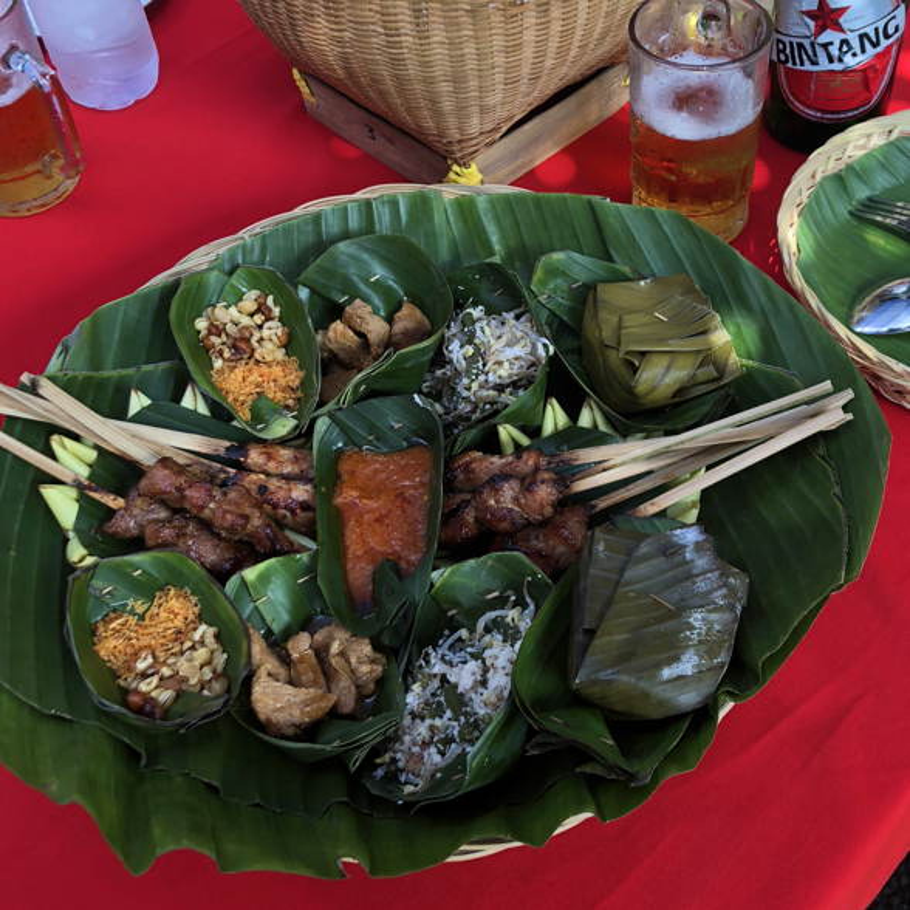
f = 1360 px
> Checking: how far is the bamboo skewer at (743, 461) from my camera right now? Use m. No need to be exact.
Around 0.62 meters
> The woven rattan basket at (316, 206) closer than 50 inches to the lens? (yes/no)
Yes
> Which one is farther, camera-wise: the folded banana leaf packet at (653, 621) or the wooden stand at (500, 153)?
The wooden stand
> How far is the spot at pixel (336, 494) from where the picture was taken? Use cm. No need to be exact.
Around 66 centimeters
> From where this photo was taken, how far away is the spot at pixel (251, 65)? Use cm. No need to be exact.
Around 94 centimeters
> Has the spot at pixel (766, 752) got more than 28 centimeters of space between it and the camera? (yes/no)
Yes
